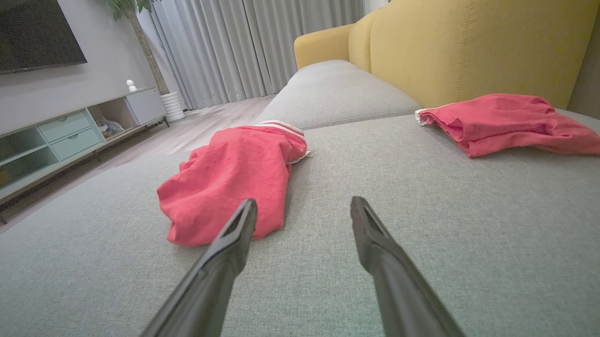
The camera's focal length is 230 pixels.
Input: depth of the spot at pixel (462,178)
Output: 9.6 in.
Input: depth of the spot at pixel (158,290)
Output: 8.2 in.
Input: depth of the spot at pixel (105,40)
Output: 99.6 in.
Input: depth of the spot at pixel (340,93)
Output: 31.3 in.
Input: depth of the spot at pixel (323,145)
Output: 14.8 in.
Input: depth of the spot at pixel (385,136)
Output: 14.3 in.
